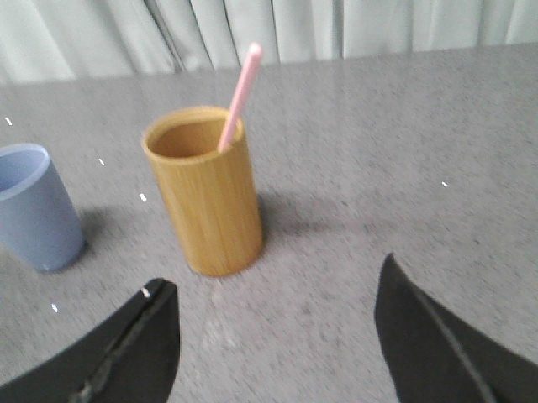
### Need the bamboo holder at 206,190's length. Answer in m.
0.152

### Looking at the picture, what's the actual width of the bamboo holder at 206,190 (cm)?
7.5

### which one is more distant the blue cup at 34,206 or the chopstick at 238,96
blue cup

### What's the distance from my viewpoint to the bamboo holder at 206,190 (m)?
0.317

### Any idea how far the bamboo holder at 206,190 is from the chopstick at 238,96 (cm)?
7.9

